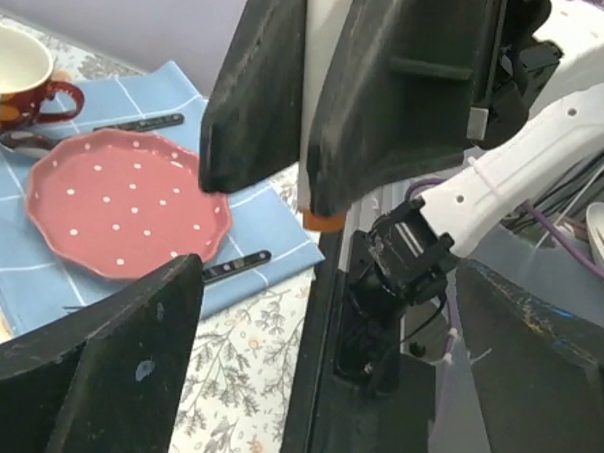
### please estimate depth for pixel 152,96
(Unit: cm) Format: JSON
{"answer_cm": 68.1}

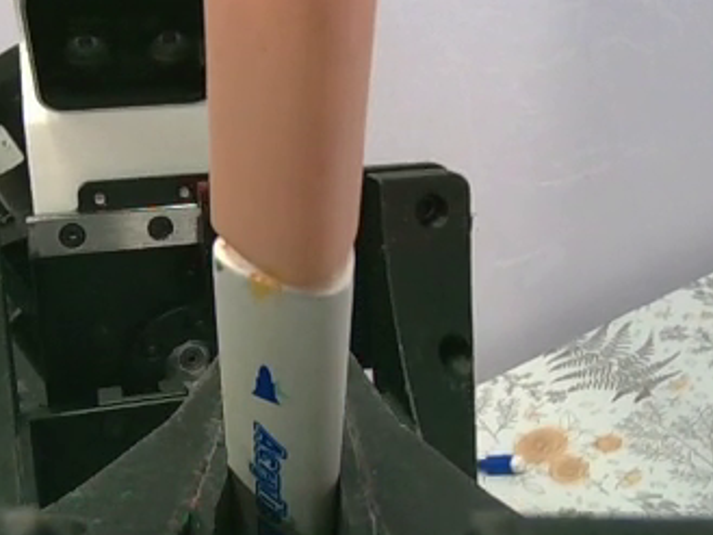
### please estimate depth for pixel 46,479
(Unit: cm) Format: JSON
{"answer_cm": 16.9}

